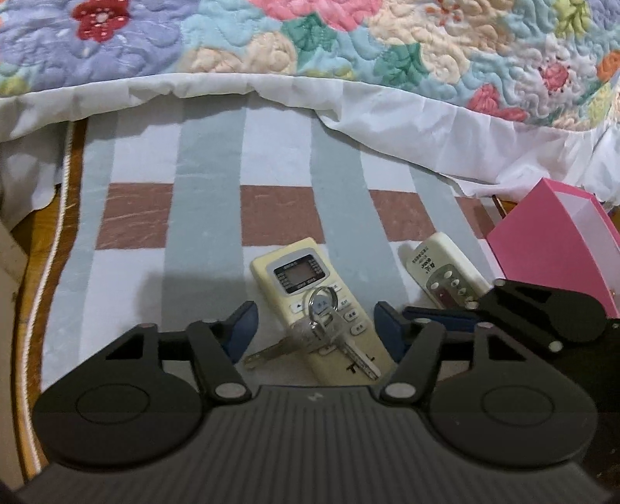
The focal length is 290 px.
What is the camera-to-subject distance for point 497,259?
0.298 meters

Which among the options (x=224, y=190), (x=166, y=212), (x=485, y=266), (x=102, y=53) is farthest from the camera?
(x=485, y=266)

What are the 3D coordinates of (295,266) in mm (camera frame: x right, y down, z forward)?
(-12, 20, 212)

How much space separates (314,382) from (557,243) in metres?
0.267

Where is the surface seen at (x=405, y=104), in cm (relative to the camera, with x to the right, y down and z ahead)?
(10.1, -14.6, 28.0)

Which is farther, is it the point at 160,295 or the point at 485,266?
the point at 485,266

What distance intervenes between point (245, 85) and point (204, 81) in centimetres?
3.9

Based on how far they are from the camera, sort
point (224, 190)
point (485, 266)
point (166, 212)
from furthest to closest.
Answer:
point (485, 266) → point (224, 190) → point (166, 212)

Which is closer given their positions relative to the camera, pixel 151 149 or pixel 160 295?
pixel 160 295

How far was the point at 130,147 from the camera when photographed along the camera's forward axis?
224 mm

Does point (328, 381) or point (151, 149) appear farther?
point (151, 149)

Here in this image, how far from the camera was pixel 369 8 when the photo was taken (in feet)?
0.696

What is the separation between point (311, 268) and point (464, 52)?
28.2 centimetres

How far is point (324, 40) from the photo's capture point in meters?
0.226

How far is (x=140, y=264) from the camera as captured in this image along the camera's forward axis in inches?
7.69

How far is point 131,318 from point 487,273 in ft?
1.130

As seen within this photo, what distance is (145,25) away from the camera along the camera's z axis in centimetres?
14.6

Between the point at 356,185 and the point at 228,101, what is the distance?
15.7 cm

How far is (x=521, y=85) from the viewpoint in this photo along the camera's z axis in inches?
9.56

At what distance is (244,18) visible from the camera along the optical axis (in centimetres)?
18.8

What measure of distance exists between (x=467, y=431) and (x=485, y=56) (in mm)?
348

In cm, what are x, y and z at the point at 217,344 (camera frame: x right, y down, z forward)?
(-2.9, 3.2, 8.1)

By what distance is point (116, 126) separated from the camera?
21.1 centimetres
